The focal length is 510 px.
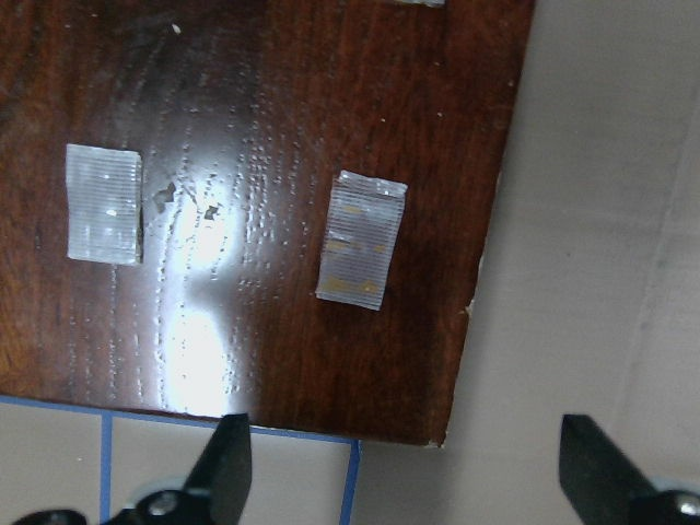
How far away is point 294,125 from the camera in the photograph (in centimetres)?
22.2

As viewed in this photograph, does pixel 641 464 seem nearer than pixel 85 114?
No

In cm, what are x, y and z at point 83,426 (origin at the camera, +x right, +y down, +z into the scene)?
(-25.5, 15.3, 47.9)

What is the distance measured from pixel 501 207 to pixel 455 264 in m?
0.220

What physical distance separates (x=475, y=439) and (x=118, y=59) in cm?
42.5

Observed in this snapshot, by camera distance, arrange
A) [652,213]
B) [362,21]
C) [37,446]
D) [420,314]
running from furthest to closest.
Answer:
[37,446] > [652,213] > [420,314] > [362,21]

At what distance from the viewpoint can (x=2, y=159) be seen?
0.733 ft

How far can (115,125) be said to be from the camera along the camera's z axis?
22.1 cm

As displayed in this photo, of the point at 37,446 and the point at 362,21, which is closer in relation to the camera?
the point at 362,21

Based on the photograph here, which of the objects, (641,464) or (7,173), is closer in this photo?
(7,173)

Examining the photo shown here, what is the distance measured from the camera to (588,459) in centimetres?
12.8

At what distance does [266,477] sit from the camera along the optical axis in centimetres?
48.8

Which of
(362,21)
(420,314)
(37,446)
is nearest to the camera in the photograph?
(362,21)

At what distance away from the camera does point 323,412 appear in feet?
0.820

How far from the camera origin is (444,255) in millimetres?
233

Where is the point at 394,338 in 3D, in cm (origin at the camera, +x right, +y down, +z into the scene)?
(2.0, 3.5, 24.1)

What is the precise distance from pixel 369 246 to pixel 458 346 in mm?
64

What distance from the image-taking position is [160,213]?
22.9 centimetres

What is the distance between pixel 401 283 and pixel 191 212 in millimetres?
101

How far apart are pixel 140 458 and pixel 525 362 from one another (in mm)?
375

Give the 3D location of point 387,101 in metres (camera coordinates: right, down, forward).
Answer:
(0.015, -0.071, 0.220)

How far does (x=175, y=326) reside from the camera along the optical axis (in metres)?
0.241

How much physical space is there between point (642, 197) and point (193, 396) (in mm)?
393
